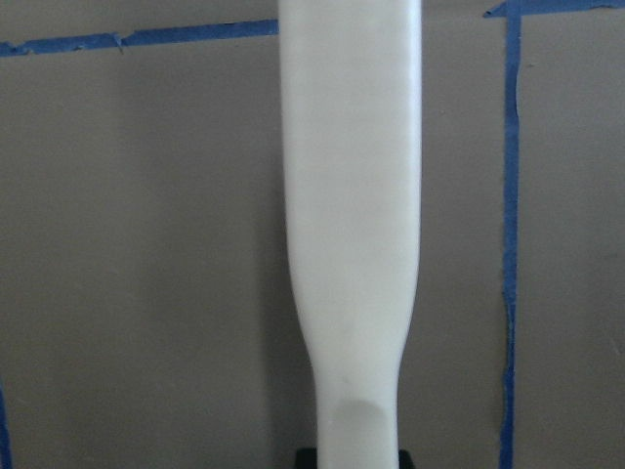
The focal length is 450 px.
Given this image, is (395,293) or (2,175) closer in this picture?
(395,293)

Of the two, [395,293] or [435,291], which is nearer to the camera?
[395,293]

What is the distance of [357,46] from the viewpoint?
0.108 meters

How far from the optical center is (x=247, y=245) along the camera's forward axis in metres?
0.333

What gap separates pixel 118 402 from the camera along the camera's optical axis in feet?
1.166

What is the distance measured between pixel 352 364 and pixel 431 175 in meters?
0.227

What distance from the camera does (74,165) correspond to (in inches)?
13.00

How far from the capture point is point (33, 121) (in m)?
0.327

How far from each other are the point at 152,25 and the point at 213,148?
9.3 centimetres

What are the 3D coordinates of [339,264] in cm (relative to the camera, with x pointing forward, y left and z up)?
(11.4, -0.6, -0.8)

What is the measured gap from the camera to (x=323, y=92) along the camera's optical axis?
4.35 inches

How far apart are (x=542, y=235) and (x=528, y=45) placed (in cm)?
13.1

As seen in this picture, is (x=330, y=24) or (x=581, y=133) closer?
(x=330, y=24)

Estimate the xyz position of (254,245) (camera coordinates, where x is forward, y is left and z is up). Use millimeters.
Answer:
(333, 44, -9)

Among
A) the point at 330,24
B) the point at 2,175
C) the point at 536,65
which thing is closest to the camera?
the point at 330,24

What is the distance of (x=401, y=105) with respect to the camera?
0.111 m

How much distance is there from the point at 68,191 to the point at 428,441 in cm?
32.9

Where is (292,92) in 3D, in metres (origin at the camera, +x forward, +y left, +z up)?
(0.115, 0.005, 0.036)

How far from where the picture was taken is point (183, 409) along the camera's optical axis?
1.161 feet

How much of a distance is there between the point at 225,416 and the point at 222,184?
0.593 ft

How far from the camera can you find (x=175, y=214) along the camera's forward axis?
13.06 inches

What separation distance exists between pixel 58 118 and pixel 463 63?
0.949 feet

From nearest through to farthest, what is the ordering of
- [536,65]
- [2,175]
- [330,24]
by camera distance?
[330,24] < [536,65] < [2,175]
